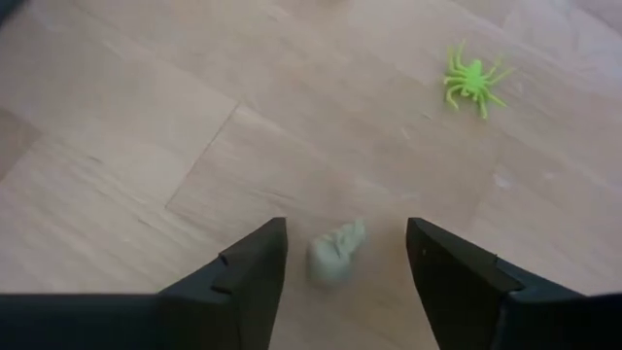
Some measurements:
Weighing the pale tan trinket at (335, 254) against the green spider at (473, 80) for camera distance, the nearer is the pale tan trinket.
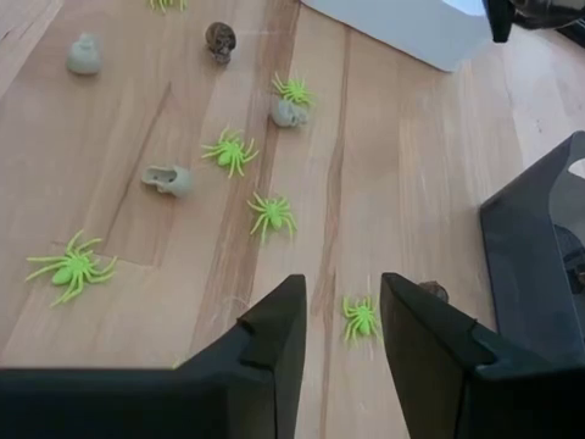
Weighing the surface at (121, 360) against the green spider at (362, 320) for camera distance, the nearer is the surface at (121, 360).
